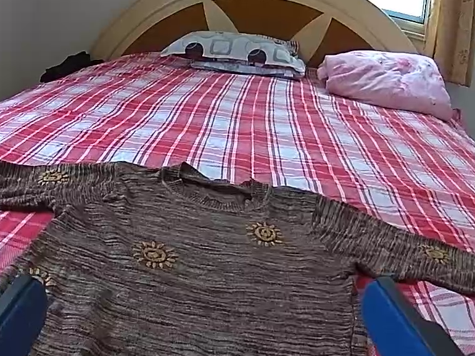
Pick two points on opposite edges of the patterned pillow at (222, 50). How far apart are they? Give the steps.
Physical size ≈ 59.3 cm
Edges: (169, 45), (301, 59)
Size in pixels = sqrt((301 - 169)^2 + (59 - 45)^2) = 133 px
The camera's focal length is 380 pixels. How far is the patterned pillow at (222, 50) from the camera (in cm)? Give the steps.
Distance = focal length * physical size / size in pixels = 380 * 59.3 / 133 = 169.4 cm
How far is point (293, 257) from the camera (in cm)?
47.1
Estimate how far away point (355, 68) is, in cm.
145.3
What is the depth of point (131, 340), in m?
0.334
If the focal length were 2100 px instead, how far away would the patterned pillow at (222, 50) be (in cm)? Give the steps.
Distance = focal length * physical size / size in pixels = 2100 * 59.3 / 133 = 936.3 cm
